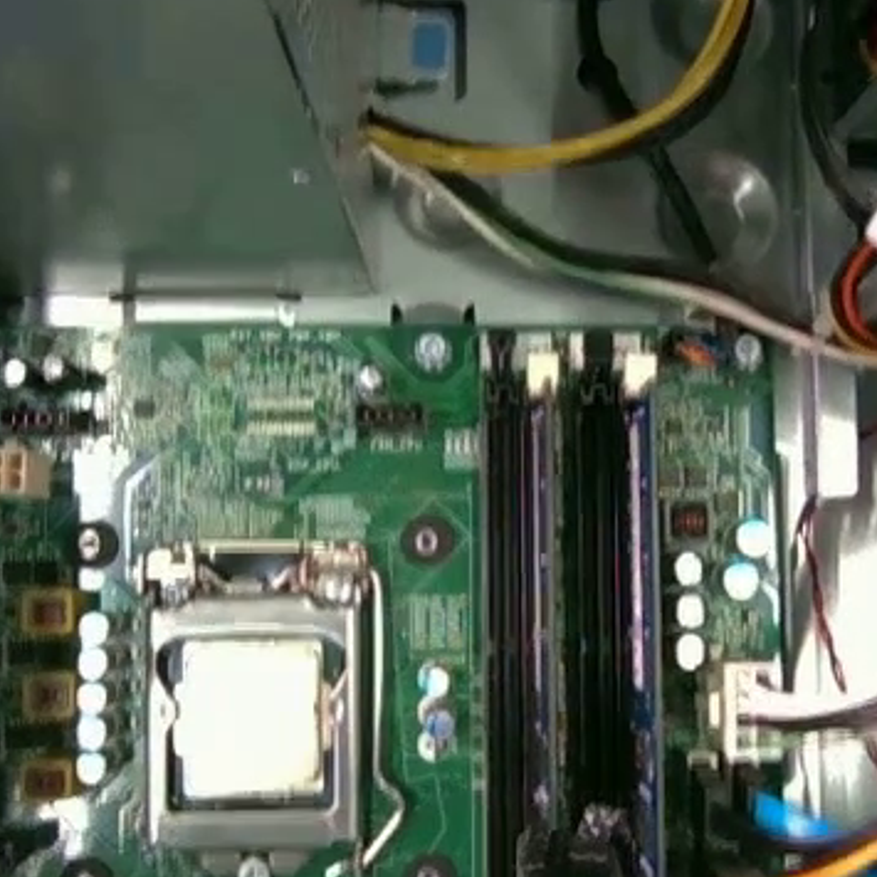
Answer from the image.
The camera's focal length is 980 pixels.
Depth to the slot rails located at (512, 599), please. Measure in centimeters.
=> About 22 cm from the camera.
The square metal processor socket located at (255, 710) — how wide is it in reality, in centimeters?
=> Probably around 3 cm.
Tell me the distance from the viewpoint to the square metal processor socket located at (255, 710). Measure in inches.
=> Its depth is about 8 in.
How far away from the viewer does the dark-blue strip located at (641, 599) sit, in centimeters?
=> It's 20 cm away.
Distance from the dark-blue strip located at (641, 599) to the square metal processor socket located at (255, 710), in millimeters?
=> approx 87 mm
